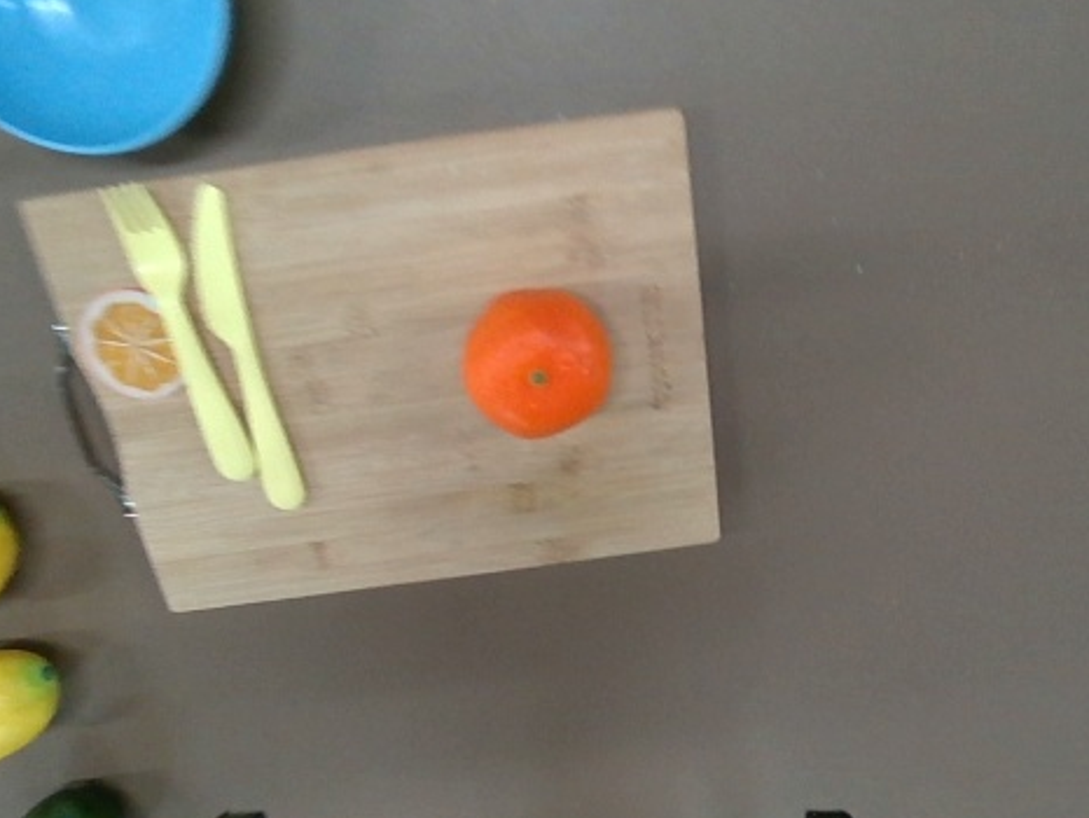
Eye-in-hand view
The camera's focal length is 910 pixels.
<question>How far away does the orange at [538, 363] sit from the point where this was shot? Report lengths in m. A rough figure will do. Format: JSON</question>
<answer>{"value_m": 0.43}</answer>
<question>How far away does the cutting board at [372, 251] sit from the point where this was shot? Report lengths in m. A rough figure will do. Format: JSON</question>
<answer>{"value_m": 0.46}</answer>
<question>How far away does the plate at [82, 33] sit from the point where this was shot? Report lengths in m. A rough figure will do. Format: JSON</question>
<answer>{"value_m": 0.41}</answer>
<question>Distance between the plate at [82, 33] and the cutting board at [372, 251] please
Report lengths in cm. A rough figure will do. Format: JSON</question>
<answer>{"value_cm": 16}</answer>
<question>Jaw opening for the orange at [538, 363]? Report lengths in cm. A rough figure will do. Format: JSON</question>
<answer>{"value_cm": 7}</answer>
